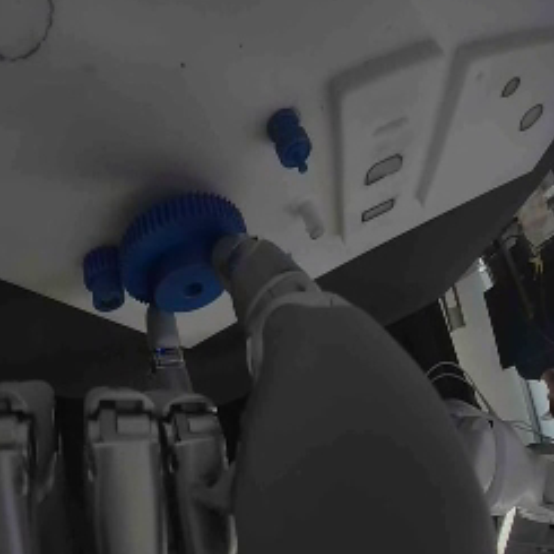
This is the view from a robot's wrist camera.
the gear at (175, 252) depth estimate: 129 millimeters
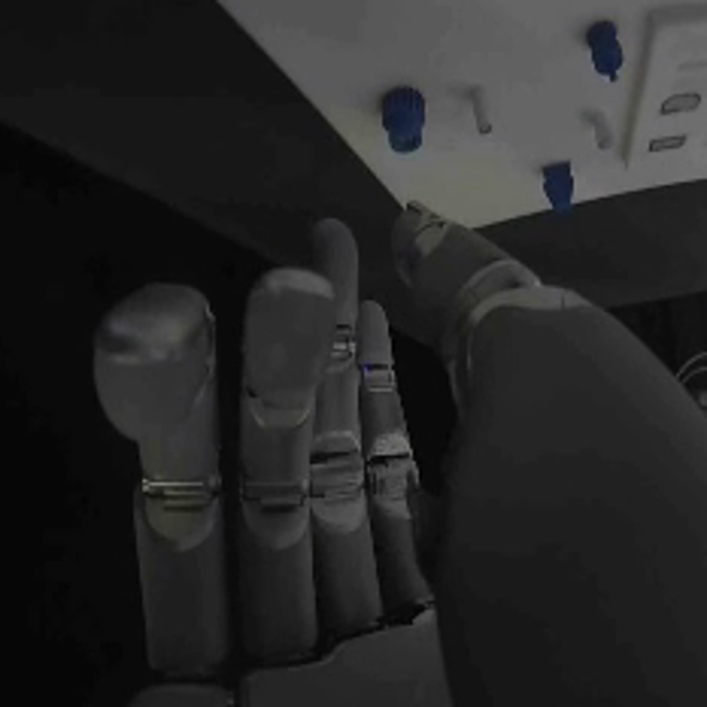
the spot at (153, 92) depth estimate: 171 millimeters
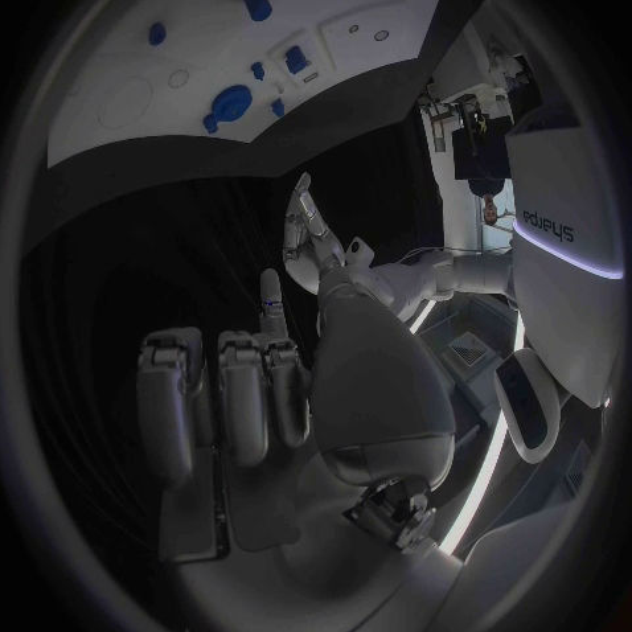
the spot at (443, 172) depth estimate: 2063 millimeters
